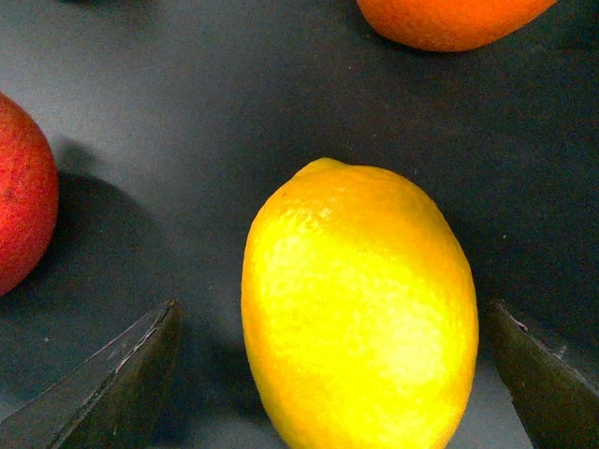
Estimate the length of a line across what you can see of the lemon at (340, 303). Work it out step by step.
Physical span ≈ 5.9 cm
Opposite edges: (241, 303), (475, 303)
Span in pixels = 475 - 241 = 234 px
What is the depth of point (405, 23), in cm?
14.4
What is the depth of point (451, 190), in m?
0.155
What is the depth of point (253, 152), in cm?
15.9
